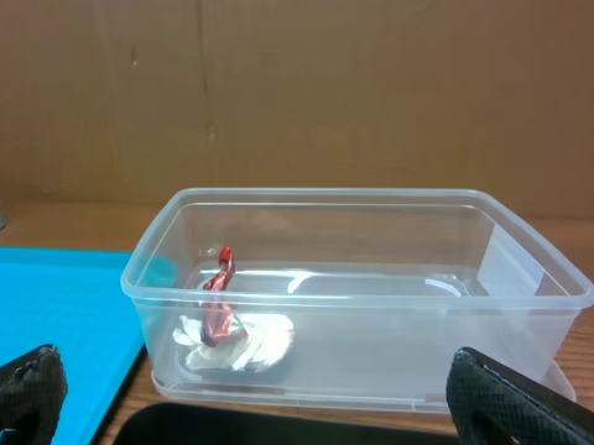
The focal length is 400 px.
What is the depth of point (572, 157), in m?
0.548
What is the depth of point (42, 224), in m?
0.614
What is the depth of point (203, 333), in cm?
28.1
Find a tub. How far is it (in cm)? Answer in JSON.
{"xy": [358, 247], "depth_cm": 44.2}
